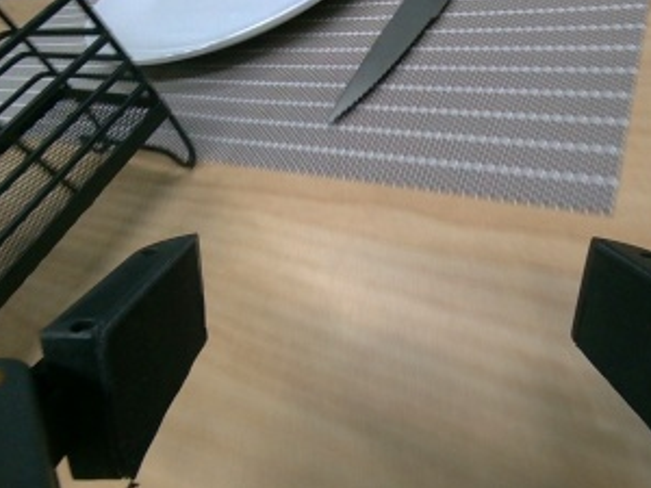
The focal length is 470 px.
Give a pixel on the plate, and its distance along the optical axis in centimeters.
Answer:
(209, 7), 28.1 centimeters

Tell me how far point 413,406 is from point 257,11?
0.225 meters

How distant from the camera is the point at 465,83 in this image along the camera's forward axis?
17.8 cm

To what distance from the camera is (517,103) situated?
163 mm

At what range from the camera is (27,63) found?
339 mm

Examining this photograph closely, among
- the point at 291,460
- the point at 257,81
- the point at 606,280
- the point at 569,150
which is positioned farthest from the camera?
the point at 257,81

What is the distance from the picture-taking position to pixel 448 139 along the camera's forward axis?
0.537 feet

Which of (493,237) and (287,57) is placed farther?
(287,57)

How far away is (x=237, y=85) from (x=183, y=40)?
0.061 m

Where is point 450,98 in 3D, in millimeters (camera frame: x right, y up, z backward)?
(47, 55, -175)

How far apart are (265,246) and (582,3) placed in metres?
0.158

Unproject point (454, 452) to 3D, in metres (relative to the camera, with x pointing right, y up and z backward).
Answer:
(0.030, -0.048, -0.108)

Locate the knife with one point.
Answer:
[393, 46]

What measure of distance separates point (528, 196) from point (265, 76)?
0.140 metres

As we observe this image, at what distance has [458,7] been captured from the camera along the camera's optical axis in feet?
0.682

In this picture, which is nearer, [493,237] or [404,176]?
[493,237]

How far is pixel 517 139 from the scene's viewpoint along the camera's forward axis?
154 millimetres

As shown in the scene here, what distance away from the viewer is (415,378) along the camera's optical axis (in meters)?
0.120

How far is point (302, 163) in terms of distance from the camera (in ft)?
0.595
